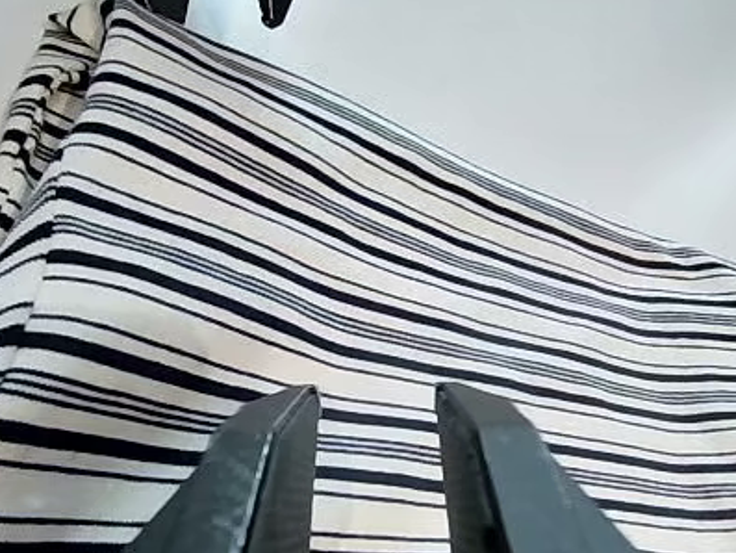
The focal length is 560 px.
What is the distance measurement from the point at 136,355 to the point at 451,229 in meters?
0.129

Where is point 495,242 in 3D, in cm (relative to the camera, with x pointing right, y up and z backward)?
(5.2, 1.3, -23.1)

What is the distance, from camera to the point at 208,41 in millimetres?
206

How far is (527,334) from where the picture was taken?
0.697ft

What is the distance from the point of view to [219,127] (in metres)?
0.189

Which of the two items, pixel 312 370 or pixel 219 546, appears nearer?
pixel 219 546

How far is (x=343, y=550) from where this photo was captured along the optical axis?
13.5 centimetres

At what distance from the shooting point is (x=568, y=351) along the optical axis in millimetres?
217

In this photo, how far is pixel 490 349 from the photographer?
200mm

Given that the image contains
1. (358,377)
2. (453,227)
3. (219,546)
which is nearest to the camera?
(219,546)

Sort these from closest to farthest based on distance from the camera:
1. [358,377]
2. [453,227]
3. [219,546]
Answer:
[219,546], [358,377], [453,227]

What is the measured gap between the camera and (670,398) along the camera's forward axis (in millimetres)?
227

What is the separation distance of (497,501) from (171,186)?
0.454 ft

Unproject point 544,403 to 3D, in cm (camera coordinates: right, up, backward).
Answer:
(6.4, -4.6, -19.7)

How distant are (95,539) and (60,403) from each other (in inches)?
1.19

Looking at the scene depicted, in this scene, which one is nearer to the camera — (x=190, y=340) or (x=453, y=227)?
(x=190, y=340)

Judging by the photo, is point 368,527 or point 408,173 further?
point 408,173

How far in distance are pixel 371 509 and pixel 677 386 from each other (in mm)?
159

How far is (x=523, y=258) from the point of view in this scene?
234 mm

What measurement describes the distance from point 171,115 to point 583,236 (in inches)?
7.01

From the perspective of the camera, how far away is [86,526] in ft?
0.376

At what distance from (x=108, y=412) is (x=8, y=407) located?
0.75 inches

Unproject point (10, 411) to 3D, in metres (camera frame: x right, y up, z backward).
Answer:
(-0.075, -0.028, -0.118)
